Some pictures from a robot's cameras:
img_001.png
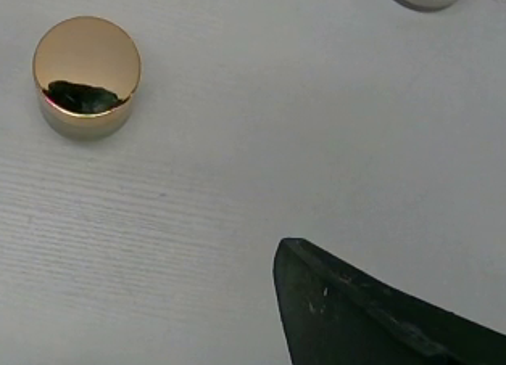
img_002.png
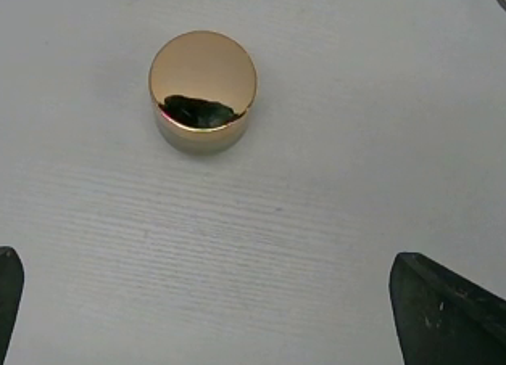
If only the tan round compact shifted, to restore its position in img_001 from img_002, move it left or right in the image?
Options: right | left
left
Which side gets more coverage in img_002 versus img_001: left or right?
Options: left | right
left
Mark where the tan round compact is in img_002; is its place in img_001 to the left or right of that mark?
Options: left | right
left
